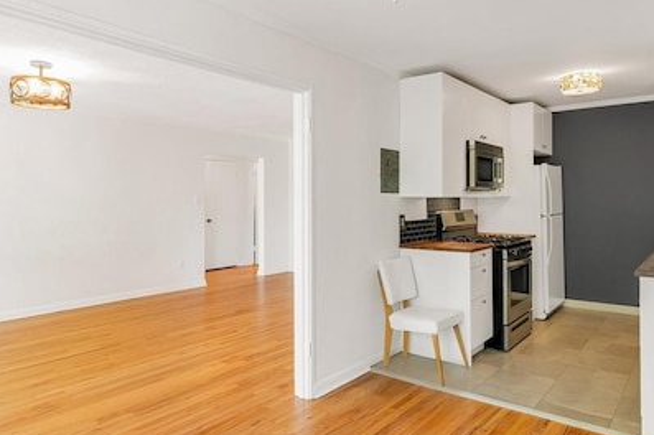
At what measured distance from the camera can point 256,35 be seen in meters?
2.84

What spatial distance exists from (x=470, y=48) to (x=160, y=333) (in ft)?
12.8

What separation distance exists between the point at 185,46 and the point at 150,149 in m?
4.53

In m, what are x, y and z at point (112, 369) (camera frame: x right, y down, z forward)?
(-1.69, 1.20, 3.85)

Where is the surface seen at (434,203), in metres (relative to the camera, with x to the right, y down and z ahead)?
(1.09, -0.15, 4.76)

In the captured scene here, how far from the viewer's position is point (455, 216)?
4994mm

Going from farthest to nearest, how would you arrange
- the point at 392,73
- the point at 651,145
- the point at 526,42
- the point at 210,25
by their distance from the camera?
1. the point at 651,145
2. the point at 392,73
3. the point at 526,42
4. the point at 210,25

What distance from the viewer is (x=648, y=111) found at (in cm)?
513

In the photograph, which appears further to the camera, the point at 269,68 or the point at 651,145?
the point at 651,145

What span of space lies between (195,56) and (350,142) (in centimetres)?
138

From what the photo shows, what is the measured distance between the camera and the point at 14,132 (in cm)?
544

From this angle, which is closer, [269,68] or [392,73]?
[269,68]

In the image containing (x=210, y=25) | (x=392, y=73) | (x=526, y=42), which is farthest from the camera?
(x=392, y=73)

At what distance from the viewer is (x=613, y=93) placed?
488 centimetres

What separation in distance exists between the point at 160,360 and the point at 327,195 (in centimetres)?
208

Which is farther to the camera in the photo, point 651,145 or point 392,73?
point 651,145

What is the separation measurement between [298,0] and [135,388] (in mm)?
2848

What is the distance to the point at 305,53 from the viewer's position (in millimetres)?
3184

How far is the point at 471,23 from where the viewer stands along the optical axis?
2948 millimetres

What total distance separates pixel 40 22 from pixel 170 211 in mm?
5167

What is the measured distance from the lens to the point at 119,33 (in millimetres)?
2182

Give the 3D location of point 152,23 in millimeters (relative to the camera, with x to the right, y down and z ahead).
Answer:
(-852, -950, 2318)

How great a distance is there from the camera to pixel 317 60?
328cm
